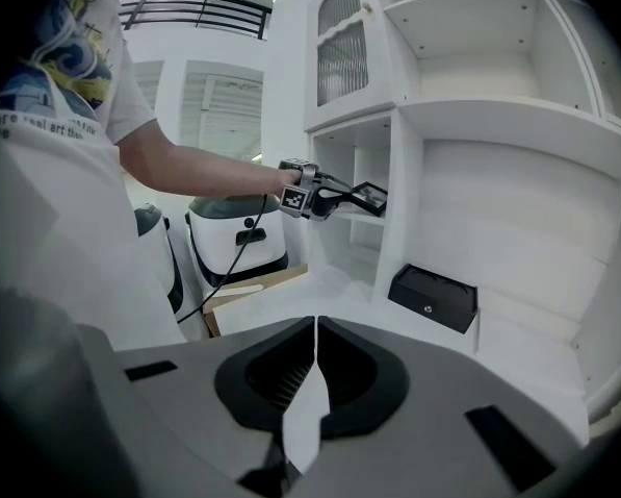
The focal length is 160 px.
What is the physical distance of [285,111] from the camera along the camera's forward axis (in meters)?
0.91

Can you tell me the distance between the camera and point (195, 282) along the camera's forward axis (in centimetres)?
120.5

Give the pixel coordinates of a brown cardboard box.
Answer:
[279,279]

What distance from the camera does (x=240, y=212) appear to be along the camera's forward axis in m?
0.74

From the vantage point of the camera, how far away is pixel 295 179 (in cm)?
33.6

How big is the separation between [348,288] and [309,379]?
31.2cm

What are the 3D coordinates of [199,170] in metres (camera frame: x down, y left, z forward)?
(-0.139, 0.201, 0.233)

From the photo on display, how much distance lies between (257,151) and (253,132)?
106.1 centimetres

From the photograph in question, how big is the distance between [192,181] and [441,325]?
0.66m

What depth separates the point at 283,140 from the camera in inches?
39.32

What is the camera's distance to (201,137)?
8.543 ft

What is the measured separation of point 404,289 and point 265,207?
73.9 cm

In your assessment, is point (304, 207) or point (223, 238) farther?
point (223, 238)

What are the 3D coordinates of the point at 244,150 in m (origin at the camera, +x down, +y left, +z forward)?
(-2.780, 1.891, 3.877)

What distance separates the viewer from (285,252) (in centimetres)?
99.6

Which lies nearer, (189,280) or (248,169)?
(248,169)

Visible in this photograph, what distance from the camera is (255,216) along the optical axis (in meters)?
0.78

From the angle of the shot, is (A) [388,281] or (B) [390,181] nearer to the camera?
(B) [390,181]
